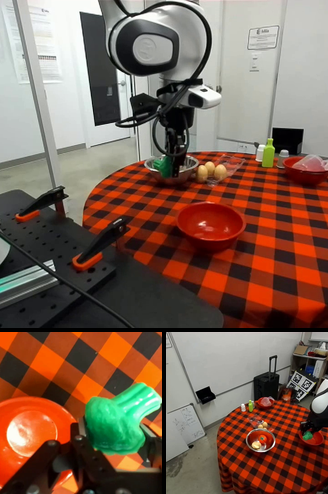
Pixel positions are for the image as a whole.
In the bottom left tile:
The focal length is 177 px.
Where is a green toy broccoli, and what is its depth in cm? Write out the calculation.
Pixel: (124, 420)
Edge pixels: (118, 394), (136, 452)
Size in the image = sqrt((136 - 118)**2 + (452 - 394)**2) = 61 px
Physical size ~ 5.1 cm
Distance from the camera = focal length * physical size / size in the image = 177 * 5.1 / 61 = 14.8 cm
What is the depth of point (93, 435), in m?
0.147
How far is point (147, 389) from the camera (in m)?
0.152
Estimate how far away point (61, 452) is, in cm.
11.7
